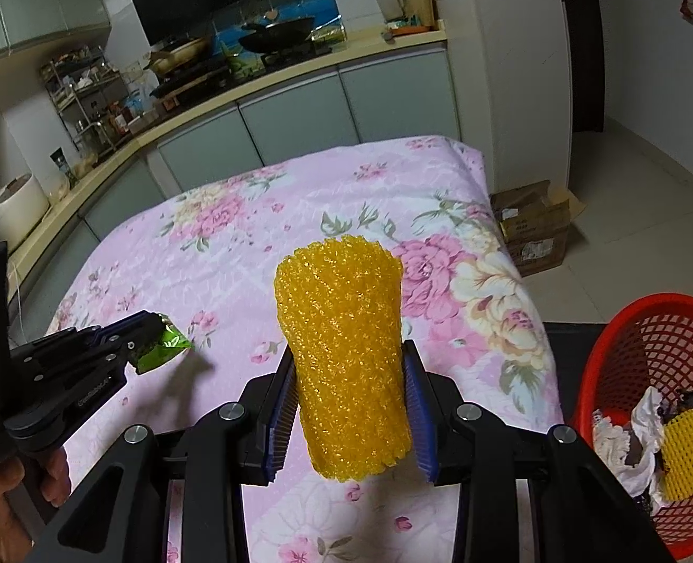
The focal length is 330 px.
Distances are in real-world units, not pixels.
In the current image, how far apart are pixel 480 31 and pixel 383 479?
0.937 m

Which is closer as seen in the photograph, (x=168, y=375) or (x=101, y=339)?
(x=101, y=339)

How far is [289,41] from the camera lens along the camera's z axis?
39.11 inches

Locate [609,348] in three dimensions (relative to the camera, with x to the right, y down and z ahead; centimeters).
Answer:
(17.9, 4.7, 16.5)

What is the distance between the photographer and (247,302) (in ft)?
0.912

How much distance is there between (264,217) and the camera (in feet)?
1.207

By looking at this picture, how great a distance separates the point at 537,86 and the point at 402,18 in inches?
29.91

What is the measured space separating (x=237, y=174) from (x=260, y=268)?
3.165 ft

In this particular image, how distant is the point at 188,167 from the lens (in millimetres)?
1078

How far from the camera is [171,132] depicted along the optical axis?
38.32 inches

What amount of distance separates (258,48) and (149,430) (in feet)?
4.380

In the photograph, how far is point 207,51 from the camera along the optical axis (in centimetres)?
99.6

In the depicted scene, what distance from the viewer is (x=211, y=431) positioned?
0.068 m

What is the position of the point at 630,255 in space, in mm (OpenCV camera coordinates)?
(1089, -92, 891)

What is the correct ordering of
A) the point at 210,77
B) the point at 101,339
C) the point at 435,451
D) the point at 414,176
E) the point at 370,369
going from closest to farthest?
the point at 435,451 < the point at 370,369 < the point at 101,339 < the point at 414,176 < the point at 210,77

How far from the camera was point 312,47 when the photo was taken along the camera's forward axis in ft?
3.455

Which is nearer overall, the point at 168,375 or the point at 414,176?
the point at 168,375

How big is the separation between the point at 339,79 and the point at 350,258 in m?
1.037

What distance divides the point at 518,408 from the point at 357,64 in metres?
1.073

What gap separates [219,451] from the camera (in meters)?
0.062

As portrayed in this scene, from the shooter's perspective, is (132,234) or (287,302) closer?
(287,302)

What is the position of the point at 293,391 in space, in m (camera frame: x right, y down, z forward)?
(-0.017, 0.036, 0.100)

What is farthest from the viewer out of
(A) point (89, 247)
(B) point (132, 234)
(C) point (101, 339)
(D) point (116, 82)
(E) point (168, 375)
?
(D) point (116, 82)
